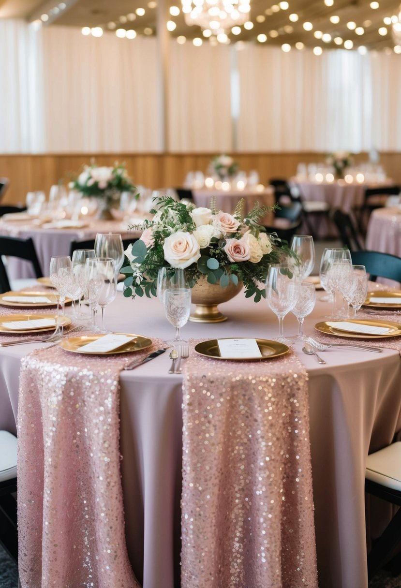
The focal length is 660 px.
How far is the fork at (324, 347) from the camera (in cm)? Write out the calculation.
Edges: (304, 340), (381, 352)
Actual size across the line of sight ≈ 21.5 cm
Size in pixels = √((381 - 304)² + (352 - 340)²) = 78 px
Depth = focal length × actual size / size in pixels = 660 × 21.5 / 78 = 181.9 cm
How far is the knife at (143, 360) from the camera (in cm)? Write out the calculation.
Edges: (124, 369), (168, 348)
Actual size across the line of sight ≈ 12.5 cm
Size in pixels = √((168 - 124)² + (369 - 348)²) = 49 px
Depth = focal length × actual size / size in pixels = 660 × 12.5 / 49 = 168.4 cm
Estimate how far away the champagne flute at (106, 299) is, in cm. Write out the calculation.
Edges: (102, 258), (104, 332)
Actual size across the line of sight ≈ 22.2 cm
Size in pixels = √((104 - 102)² + (332 - 258)²) = 74 px
Depth = focal length × actual size / size in pixels = 660 × 22.2 / 74 = 198.0 cm
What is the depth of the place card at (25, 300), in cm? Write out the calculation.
Edges: (0, 298), (56, 299)
Actual size across the line of sight ≈ 20.4 cm
Size in pixels = √((56 - 0)² + (299 - 298)²) = 56 px
Depth = focal length × actual size / size in pixels = 660 × 20.4 / 56 = 240.4 cm
